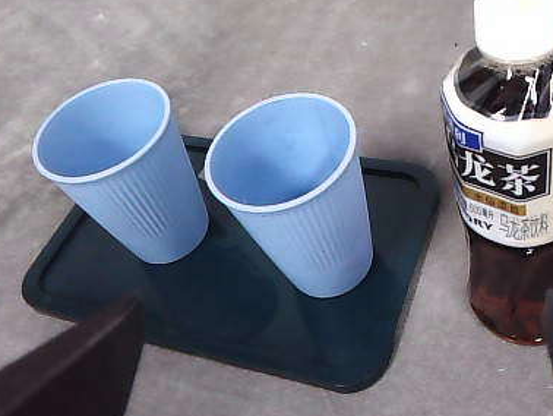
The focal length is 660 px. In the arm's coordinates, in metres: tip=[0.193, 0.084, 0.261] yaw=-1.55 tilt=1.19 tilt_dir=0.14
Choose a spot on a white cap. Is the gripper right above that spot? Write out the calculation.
White cap: pixel (518, 6)
Going straight down, the gripper lands: below the picture
Error right in the picture ≈ 0.053 m
Error up in the picture ≈ 0.132 m
Picture right, in the arm's axes = (cos(yaw), sin(yaw)) = (cos(-1.55), sin(-1.55)) = (0.021, -1.000)
Picture up, in the arm's axes = (-sin(yaw), cos(yaw)) = (1.000, 0.021)
Move = error right · picture right + error up · picture up = 0.053 · (0.021, -1.000) + 0.132 · (1.000, 0.021) = (0.133, -0.050) m
Goal = tip + move = (0.193, 0.084) + (0.133, -0.050) = (0.326, 0.034) m
Length of the move = √(0.133² + (-0.050)²) = 0.142 m
Lined up (within 0.02 m)? 0.142 ≥ 0.02, so no
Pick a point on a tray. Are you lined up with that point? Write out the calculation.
Tray: pixel (220, 303)
Going straight down, the gripper lands: below the picture
Error right in the picture ≈ -0.142 m
Error up in the picture ≈ 0.162 m
Picture right, in the arm's axes = (cos(yaw), sin(yaw)) = (cos(-1.55), sin(-1.55)) = (0.021, -1.000)
Picture up, in the arm's axes = (-sin(yaw), cos(yaw)) = (1.000, 0.021)
Move = error right · picture right + error up · picture up = -0.142 · (0.021, -1.000) + 0.162 · (1.000, 0.021) = (0.159, 0.145) m
Goal = tip + move = (0.193, 0.084) + (0.159, 0.145) = (0.352, 0.229) m
Length of the move = √(0.159² + 0.145²) = 0.215 m
Lined up (within 0.02 m)? 0.215 ≥ 0.02, so no
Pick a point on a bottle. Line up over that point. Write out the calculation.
Bottle: pixel (523, 91)
Going straight down, the gripper lands: below the picture
Error right in the picture ≈ 0.049 m
Error up in the picture ≈ 0.118 m
Picture right, in the arm's axes = (cos(yaw), sin(yaw)) = (cos(-1.55), sin(-1.55)) = (0.021, -1.000)
Picture up, in the arm's axes = (-sin(yaw), cos(yaw)) = (1.000, 0.021)
Move = error right · picture right + error up · picture up = 0.049 · (0.021, -1.000) + 0.118 · (1.000, 0.021) = (0.119, -0.047) m
Goal = tip + move = (0.193, 0.084) + (0.119, -0.047) = (0.312, 0.037) m
Length of the move = √(0.119² + (-0.047)²) = 0.128 m
Lined up before the move (within 0.02 m)? 0.128 ≥ 0.02, so no
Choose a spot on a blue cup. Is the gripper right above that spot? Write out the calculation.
Blue cup: pixel (108, 145)
Going straight down, the gripper lands: below the picture
Error right in the picture ≈ -0.197 m
Error up in the picture ≈ 0.241 m
Picture right, in the arm's axes = (cos(yaw), sin(yaw)) = (cos(-1.55), sin(-1.55)) = (0.021, -1.000)
Picture up, in the arm's axes = (-sin(yaw), cos(yaw)) = (1.000, 0.021)
Move = error right · picture right + error up · picture up = -0.197 · (0.021, -1.000) + 0.241 · (1.000, 0.021) = (0.237, 0.202) m
Goal = tip + move = (0.193, 0.084) + (0.237, 0.202) = (0.430, 0.286) m
Length of the move = √(0.237² + 0.202²) = 0.311 m
Lined up (within 0.02 m)? 0.311 ≥ 0.02, so no
